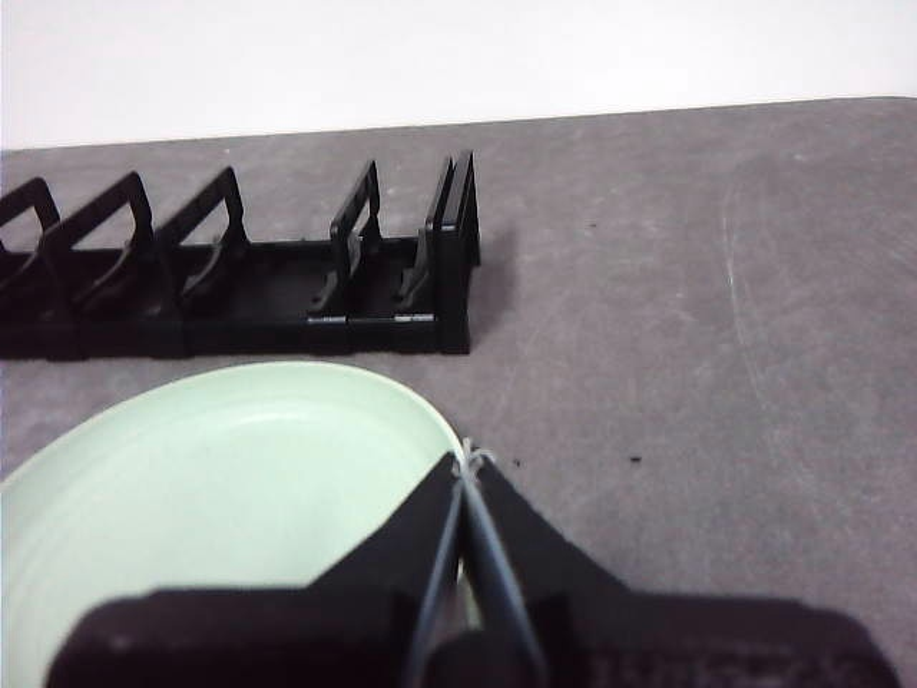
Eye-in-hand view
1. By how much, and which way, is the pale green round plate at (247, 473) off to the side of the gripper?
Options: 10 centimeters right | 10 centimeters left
10 centimeters left
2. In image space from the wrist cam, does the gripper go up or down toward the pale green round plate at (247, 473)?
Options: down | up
down
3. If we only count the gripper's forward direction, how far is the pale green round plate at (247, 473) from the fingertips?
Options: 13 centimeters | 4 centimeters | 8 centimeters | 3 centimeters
13 centimeters
